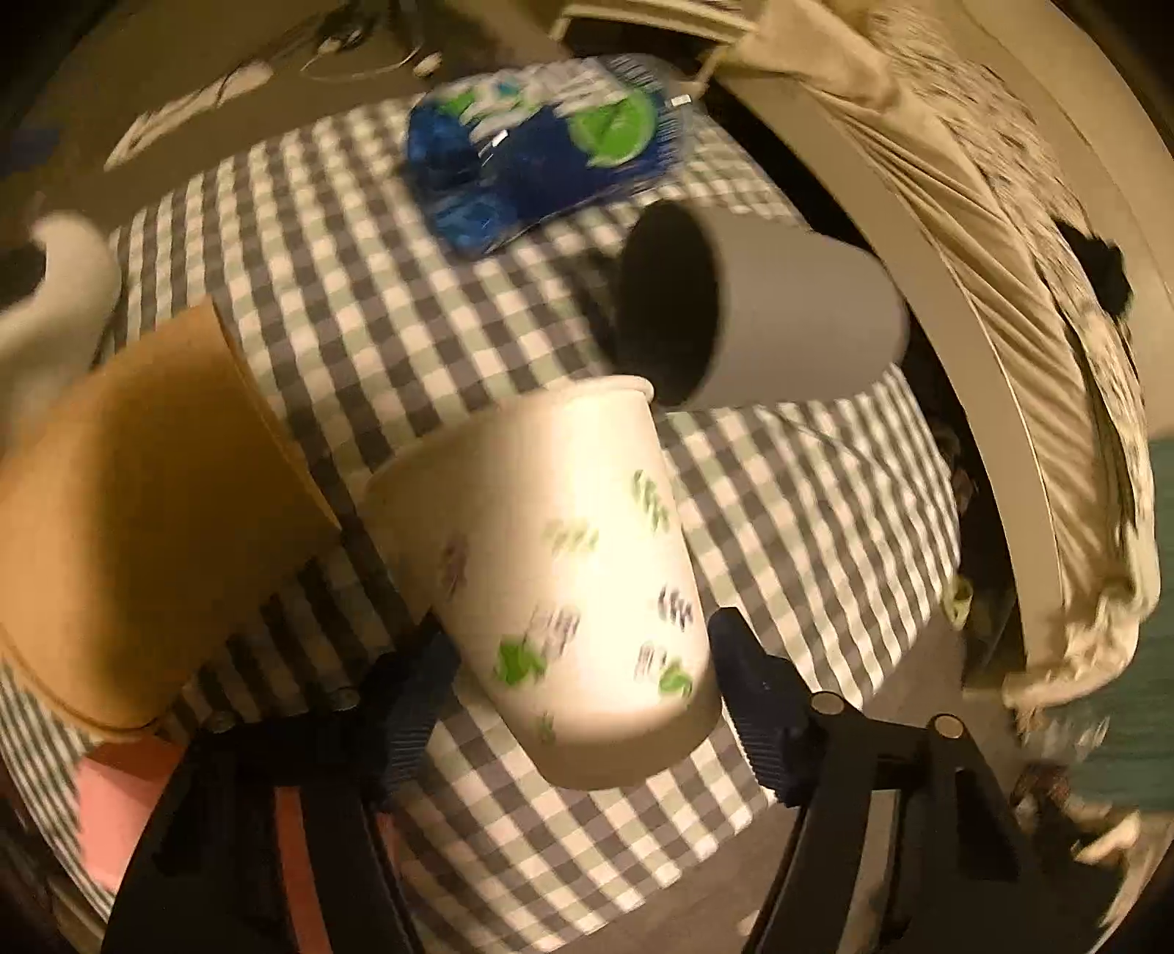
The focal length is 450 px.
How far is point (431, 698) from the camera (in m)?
0.086
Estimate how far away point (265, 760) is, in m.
0.055
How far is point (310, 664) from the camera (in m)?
0.116
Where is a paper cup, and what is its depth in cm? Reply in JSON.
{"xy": [532, 521], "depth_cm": 8.2}
